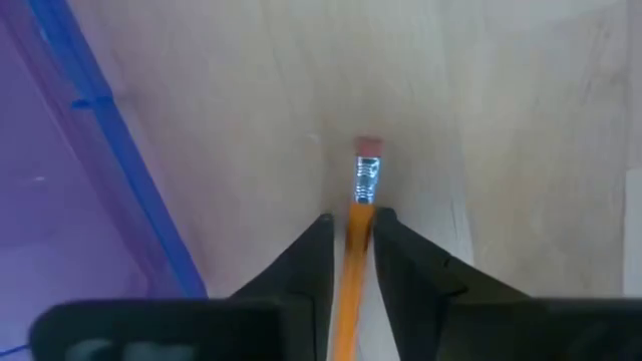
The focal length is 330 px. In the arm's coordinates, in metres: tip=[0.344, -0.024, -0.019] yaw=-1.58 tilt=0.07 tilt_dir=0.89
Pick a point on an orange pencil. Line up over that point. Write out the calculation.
Orange pencil: at (353, 262)
Where the gripper would land: (351, 235)
Error right in the image ≈ 0.000 m
Error up in the image ≈ -0.003 m
Image right, in the arm's axes = (cos(yaw), sin(yaw)) = (cos(-1.58), sin(-1.58)) = (-0.009, -1.000)
Image up, in the arm's axes = (-sin(yaw), cos(yaw)) = (1.000, -0.009)
Move = error right · image right + error up · image up = 0.000 · (-0.009, -1.000) + (-0.003) · (1.000, -0.009) = (-0.003, 0.000) m
New position = tip + move = (0.344, -0.024) + (-0.003, 0.000) = (0.341, -0.024) m
Length of the move = √((-0.003)² + 0.000²) = 0.003 m
Lined up already (within 0.02 m)? 0.003 < 0.02, so yes
